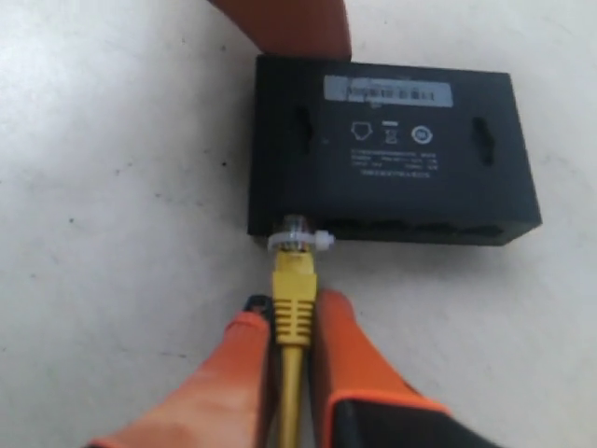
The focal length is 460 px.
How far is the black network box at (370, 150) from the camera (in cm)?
13.6
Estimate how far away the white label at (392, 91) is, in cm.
14.3
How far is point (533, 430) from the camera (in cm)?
13.7
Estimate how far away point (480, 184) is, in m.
0.130
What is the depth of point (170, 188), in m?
0.145
